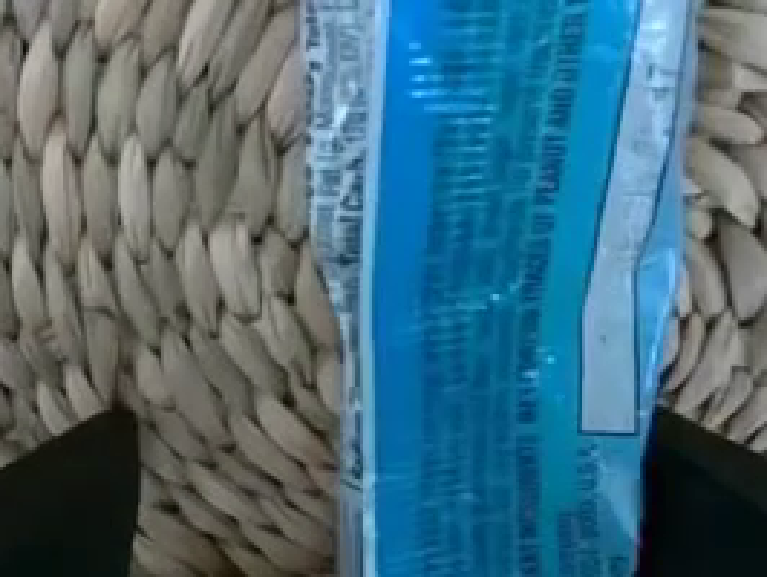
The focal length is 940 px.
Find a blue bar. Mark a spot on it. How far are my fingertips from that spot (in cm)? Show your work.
Where the fingertips would meet: pixel (388, 456), depth ≈ 11.0 cm
Blue bar: pixel (379, 483), depth ≈ 8.8 cm
Forward = object depth - fingertip depth = 8.8 - 11.0 = -2.2 cm
Right of the fingertips ≈ -0.3 cm
Down from the fingertips ≈ -0.1 cm
Total distance = √(forward² + right² + down²) = √((-2.2)² + (-0.3)² + (-0.1)²) = 2.2 cm
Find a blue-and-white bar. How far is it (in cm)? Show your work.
Pixel: (494, 108)
Edge pixels: (326, 284), (675, 273)
Apparent span = √((675 - 326)² + (284 - 273)²) = 349 px
Actual span ≈ 3.1 cm
Distance from the camera = focal length · actual span / apparent span = 940 · 3.1 / 349 = 8.3 cm
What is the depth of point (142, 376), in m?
0.10
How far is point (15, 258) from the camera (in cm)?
9.9
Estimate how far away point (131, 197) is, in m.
0.10
